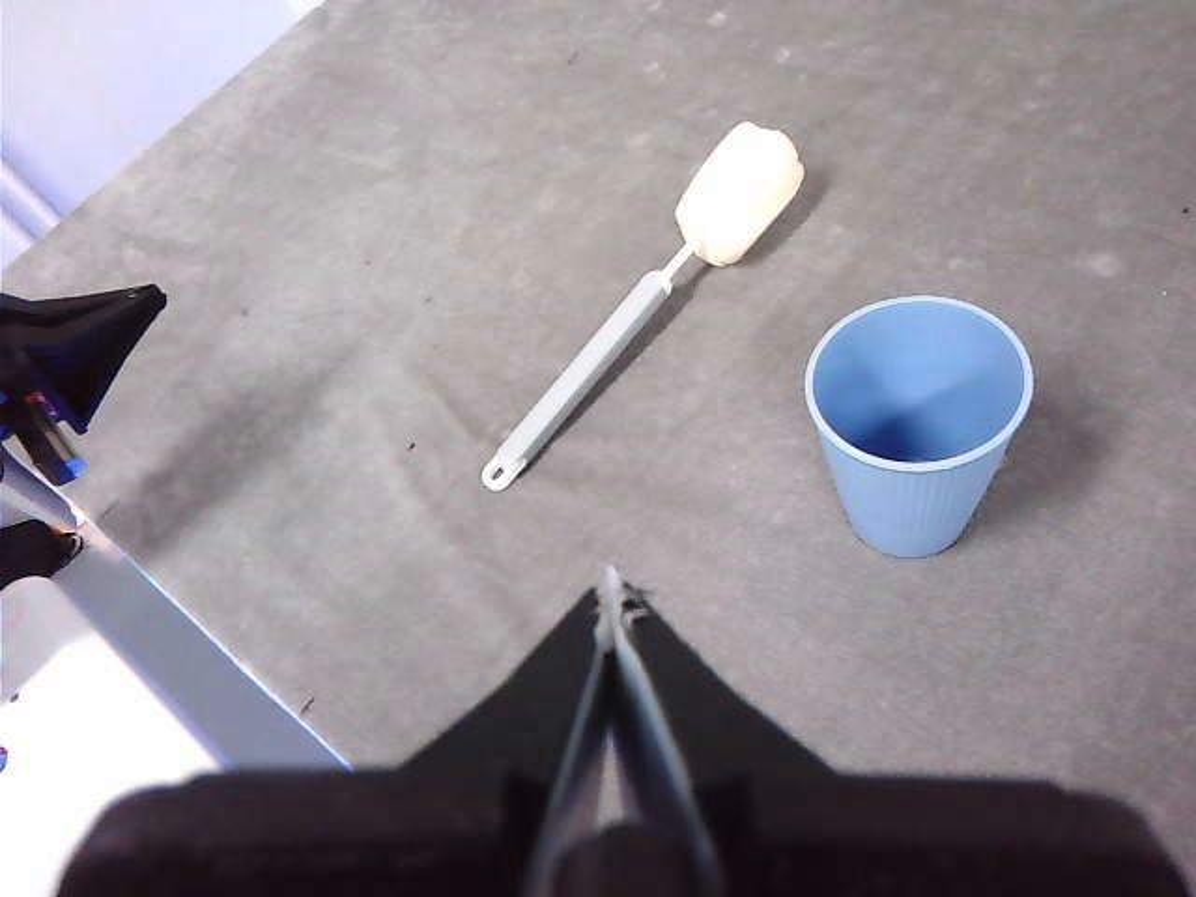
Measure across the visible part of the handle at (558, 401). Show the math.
Physical size ≈ 16.5 cm
Edges: (487, 487), (665, 275)
Size in pixels = sqrt((665 - 487)^2 + (487 - 275)^2) = 277 px
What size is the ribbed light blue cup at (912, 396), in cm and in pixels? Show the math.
Physical size ≈ 10.7 cm
Edges: (849, 518), (961, 302)
Size in pixels = sqrt((961 - 849)^2 + (518 - 302)^2) = 243 px
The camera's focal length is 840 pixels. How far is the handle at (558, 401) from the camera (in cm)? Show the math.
Depth = focal length * physical size / size in pixels = 840 * 16.5 / 277 = 50.0 cm
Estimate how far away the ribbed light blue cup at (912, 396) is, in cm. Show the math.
Depth = focal length * physical size / size in pixels = 840 * 10.7 / 243 = 37.0 cm
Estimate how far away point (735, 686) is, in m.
0.389
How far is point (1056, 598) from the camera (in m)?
0.375
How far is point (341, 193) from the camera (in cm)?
66.8
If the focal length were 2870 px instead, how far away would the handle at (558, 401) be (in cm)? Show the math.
Depth = focal length * physical size / size in pixels = 2870 * 16.5 / 277 = 171.0 cm
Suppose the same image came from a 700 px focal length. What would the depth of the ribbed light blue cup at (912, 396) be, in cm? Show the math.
Depth = focal length * physical size / size in pixels = 700 * 10.7 / 243 = 30.8 cm
